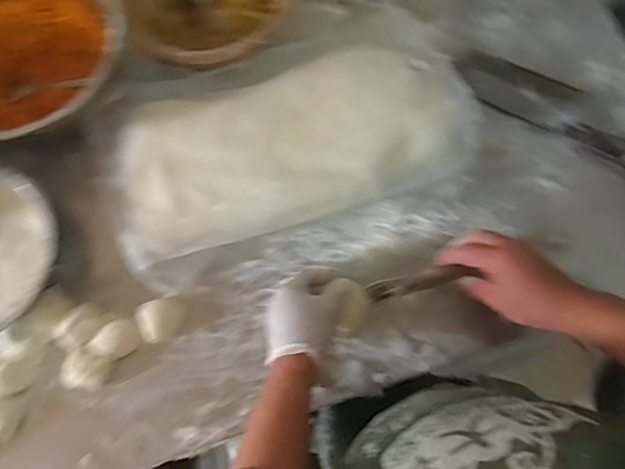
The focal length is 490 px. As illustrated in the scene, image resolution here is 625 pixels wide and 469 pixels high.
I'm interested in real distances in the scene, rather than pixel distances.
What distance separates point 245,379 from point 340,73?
1.381ft

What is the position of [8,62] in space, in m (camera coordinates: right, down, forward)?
(-0.444, -0.251, 0.662)

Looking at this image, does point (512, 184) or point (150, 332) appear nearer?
point (150, 332)

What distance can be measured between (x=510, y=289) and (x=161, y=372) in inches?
16.67

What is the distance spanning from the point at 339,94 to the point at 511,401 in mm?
417

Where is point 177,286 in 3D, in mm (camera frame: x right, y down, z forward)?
(-174, 66, 616)

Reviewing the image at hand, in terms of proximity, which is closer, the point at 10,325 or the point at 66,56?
the point at 10,325

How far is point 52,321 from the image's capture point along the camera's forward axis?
23.40 inches

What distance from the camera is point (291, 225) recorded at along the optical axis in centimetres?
62.7

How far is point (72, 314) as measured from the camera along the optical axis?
0.59 meters

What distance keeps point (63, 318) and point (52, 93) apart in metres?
0.31

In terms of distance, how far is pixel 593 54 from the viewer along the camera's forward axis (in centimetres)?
74.9

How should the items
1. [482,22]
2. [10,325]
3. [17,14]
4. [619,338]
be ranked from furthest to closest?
1. [482,22]
2. [17,14]
3. [10,325]
4. [619,338]

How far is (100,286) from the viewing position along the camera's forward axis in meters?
0.63

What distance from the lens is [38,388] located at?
0.60 m

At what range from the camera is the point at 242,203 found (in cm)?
60.0

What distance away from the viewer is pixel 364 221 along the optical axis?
66.2 cm

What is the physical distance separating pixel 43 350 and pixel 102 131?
295mm

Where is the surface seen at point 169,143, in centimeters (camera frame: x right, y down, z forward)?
(-18.3, -11.7, 60.2)

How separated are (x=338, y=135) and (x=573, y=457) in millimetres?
434

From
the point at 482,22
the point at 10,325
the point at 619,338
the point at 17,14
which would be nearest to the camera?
the point at 619,338

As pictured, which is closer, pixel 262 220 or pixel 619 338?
pixel 619 338

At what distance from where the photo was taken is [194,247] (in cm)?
58.9
